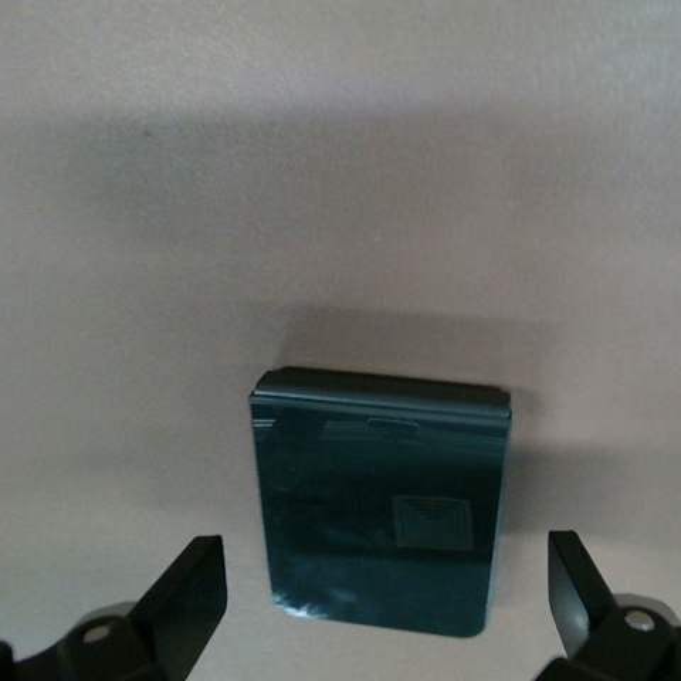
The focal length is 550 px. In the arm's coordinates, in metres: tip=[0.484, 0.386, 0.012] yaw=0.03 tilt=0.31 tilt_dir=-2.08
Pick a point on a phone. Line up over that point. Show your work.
Phone: at (383, 495)
Spot straight below the gripper: (387, 542)
Offset right in the picture ≈ 0.001 m
Offset up in the picture ≈ 0.021 m
Picture right, in the arm's axes = (cos(yaw), sin(yaw)) = (cos(0.03), sin(0.03)) = (1.000, 0.030)
Picture up, in the arm's axes = (-sin(yaw), cos(yaw)) = (-0.030, 1.000)
Move = offset right × picture right + offset up × picture up = 0.001 × (1.000, 0.030) + 0.021 × (-0.030, 1.000) = (0.000, 0.021) m
Goal = tip + move = (0.484, 0.386) + (0.000, 0.021) = (0.484, 0.407) m
Distance to move = √(0.000² + 0.021²) = 0.021 m
Lined up before the move (within 0.02 m)? 0.021 ≥ 0.02, so no
